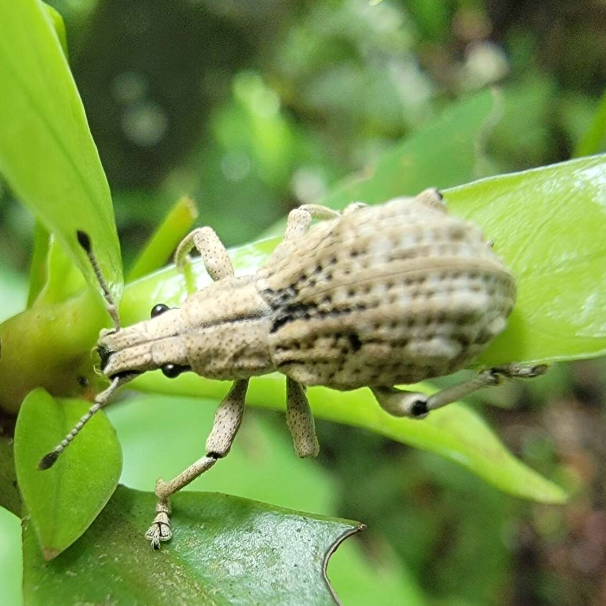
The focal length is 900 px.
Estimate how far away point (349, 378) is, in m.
0.032
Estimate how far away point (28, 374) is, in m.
0.027
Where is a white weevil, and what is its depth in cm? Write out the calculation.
Position in the image: (324, 319)
Edges: (39, 466), (507, 269)
Size in the image = √((507 − 39)² + (466 − 269)²) = 508 px
Actual size ≈ 1.9 cm
Distance = focal length × actual size / size in the image = 900 × 1.9 / 508 = 3.4 cm
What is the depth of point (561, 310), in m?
0.024
